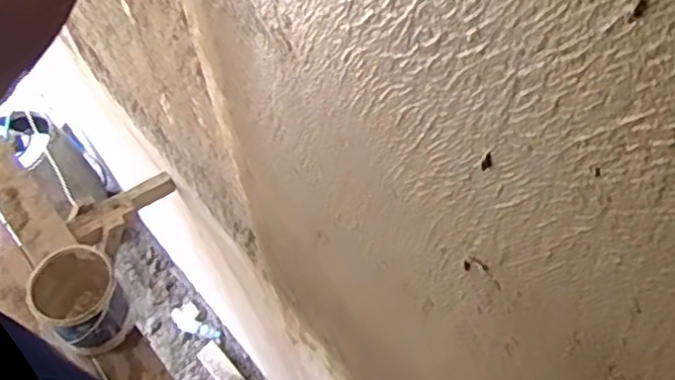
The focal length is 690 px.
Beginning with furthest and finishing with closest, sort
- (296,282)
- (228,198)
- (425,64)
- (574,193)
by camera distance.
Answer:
(228,198) → (296,282) → (425,64) → (574,193)

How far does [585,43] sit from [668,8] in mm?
56

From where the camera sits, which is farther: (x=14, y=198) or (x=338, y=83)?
(x=14, y=198)

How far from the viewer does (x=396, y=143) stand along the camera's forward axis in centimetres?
61.4

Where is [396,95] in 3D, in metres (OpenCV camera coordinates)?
(0.048, -0.077, 0.563)

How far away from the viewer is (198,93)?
119.5 centimetres

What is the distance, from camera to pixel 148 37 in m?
1.255

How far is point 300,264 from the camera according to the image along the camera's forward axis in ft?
4.290

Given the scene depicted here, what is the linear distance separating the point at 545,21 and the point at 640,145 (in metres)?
0.084

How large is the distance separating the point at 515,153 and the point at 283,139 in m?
0.443

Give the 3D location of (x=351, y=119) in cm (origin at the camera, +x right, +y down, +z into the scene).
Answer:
(1.3, -6.8, 66.7)

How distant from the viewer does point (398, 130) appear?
596mm

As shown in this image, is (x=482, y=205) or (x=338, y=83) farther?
(x=338, y=83)

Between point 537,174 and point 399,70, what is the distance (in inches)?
5.43

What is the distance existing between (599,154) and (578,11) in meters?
0.092

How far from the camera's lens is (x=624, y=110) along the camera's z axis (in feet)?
1.194

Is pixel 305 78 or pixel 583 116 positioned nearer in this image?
pixel 583 116

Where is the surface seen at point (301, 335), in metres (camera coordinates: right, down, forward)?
(-0.088, 0.355, 1.690)

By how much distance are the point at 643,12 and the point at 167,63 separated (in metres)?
1.006

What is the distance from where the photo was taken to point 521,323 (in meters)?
0.630

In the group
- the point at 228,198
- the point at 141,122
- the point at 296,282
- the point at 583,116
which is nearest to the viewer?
the point at 583,116

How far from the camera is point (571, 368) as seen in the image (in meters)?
0.597

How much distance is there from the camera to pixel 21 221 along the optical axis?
1.780m
